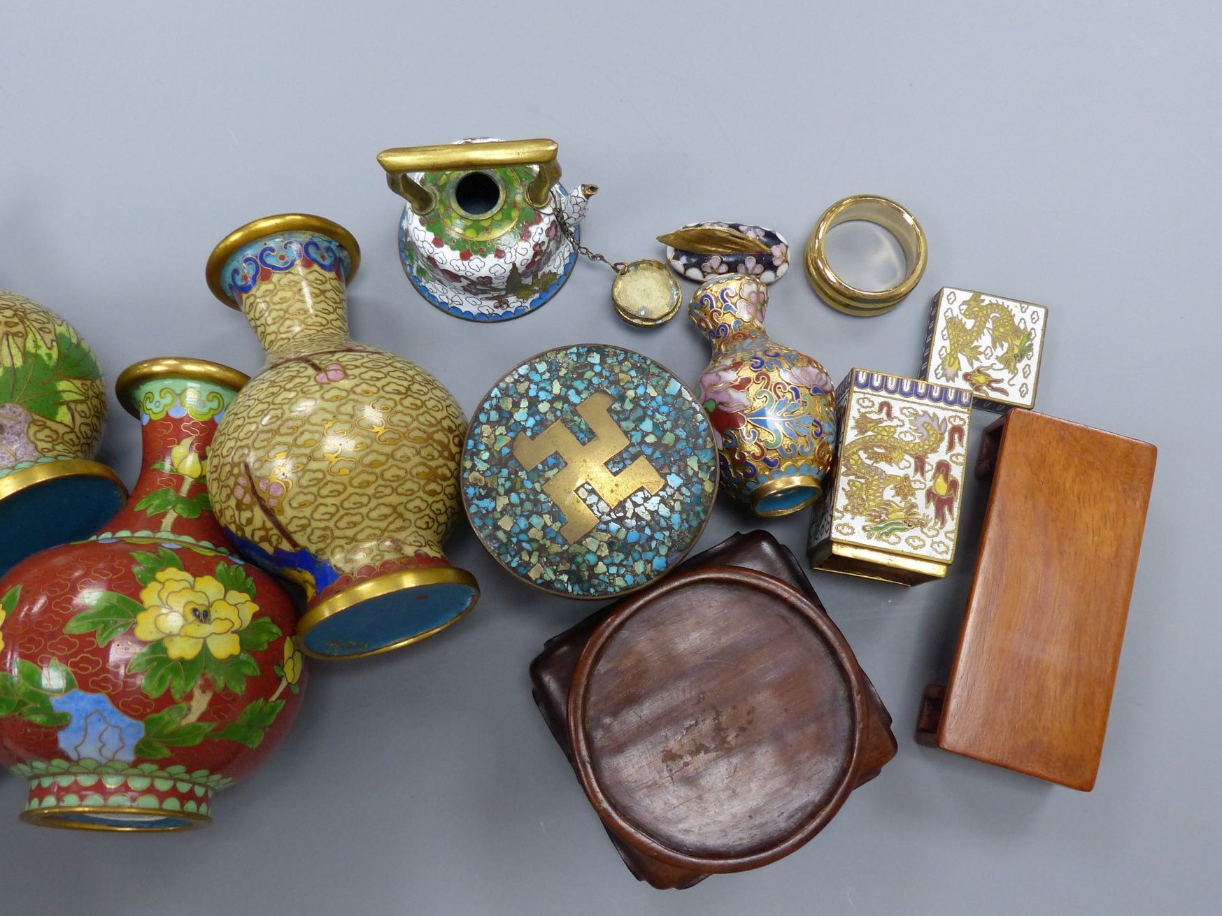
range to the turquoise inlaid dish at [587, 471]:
32.8 cm
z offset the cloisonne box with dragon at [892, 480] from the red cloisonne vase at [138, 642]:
6.6 cm
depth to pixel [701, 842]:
32.0 cm
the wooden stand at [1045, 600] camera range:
37.3 cm
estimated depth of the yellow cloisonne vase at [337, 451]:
31.2 cm
